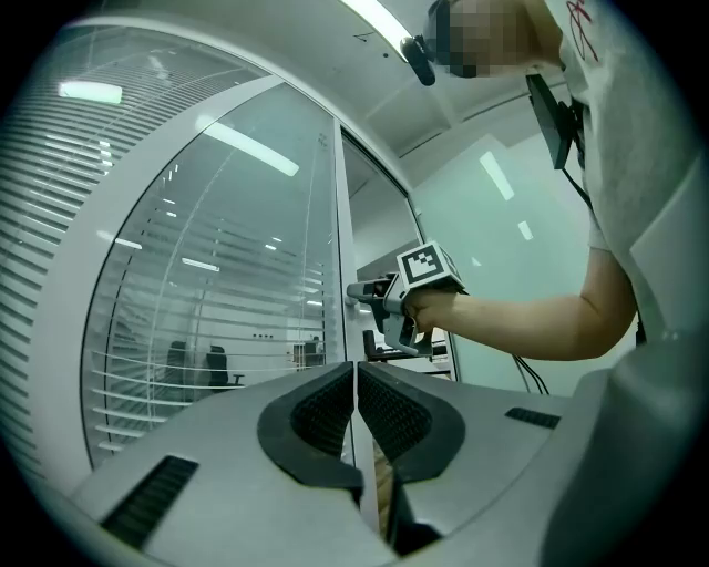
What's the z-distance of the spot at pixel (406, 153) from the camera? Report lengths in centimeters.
Maybe 241.5cm.

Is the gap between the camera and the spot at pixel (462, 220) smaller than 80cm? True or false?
False.

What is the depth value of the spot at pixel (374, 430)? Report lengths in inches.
Estimated at 3.2in.

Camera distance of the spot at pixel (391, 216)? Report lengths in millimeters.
The depth is 2362mm.

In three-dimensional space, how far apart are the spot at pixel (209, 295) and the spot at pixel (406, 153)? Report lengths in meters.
~3.367m

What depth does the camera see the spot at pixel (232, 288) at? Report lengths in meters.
Roughly 0.221m.

